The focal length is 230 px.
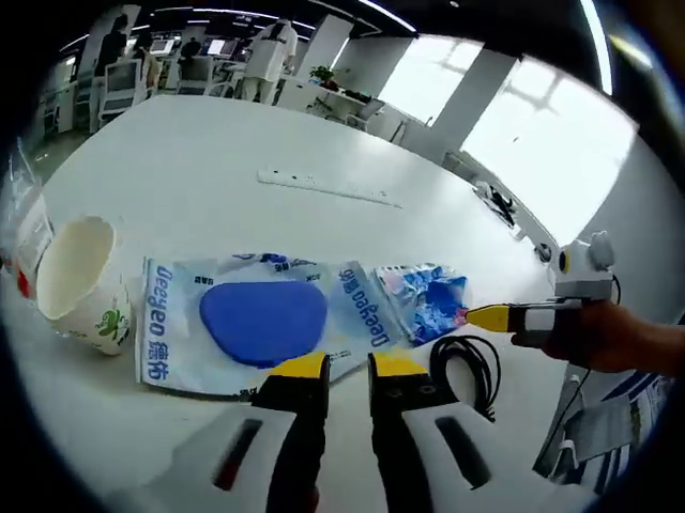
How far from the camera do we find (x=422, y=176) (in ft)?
2.469

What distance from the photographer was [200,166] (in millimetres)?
273

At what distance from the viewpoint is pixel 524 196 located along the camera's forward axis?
177.4 centimetres

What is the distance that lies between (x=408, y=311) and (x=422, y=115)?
11.838 ft

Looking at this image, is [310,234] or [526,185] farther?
[526,185]

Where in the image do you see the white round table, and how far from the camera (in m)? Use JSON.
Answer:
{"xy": [193, 150], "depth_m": 0.294}

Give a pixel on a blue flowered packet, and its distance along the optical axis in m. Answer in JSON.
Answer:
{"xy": [423, 302], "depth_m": 0.260}

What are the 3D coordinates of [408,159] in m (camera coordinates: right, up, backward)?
(0.250, 0.404, -0.878)

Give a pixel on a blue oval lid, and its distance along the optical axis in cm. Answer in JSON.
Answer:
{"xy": [262, 321], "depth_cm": 16.2}

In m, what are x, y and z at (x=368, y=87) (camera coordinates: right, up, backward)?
(0.406, 3.552, -3.809)

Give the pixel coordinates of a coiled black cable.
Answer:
(462, 369)

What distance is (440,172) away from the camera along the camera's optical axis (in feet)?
3.434

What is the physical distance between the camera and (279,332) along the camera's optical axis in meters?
0.162

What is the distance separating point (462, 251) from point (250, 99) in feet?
8.389

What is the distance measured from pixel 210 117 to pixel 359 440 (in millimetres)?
688

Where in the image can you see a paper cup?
(77, 283)

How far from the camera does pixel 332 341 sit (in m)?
0.181

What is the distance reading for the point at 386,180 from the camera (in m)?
0.542

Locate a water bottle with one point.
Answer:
(21, 219)

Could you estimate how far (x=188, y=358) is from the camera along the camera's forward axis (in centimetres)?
11.6

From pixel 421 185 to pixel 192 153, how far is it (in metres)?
0.621

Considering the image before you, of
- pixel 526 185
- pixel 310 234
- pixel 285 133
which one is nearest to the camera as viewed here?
pixel 310 234

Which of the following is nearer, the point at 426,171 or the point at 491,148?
the point at 426,171
